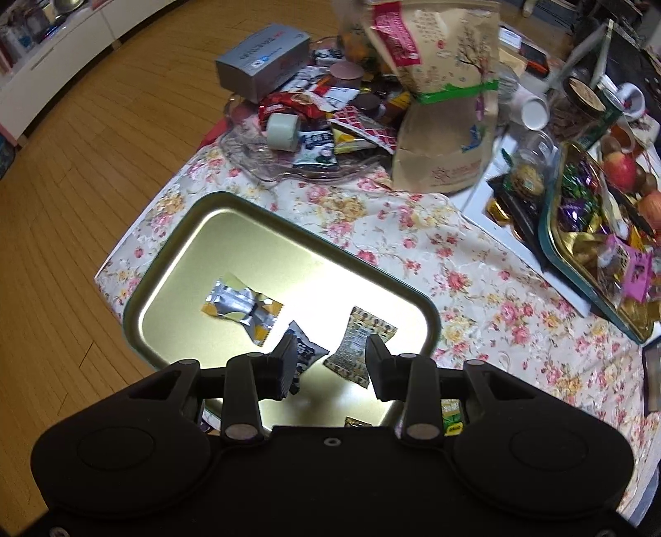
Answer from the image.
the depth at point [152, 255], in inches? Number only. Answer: 12.7
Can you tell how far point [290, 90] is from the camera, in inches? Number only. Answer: 13.9
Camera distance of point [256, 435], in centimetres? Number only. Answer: 6.0
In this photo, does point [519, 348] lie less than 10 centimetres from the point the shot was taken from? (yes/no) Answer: no
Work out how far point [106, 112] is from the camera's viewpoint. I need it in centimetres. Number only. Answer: 81.5
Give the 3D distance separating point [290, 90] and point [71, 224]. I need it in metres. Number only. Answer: 0.803
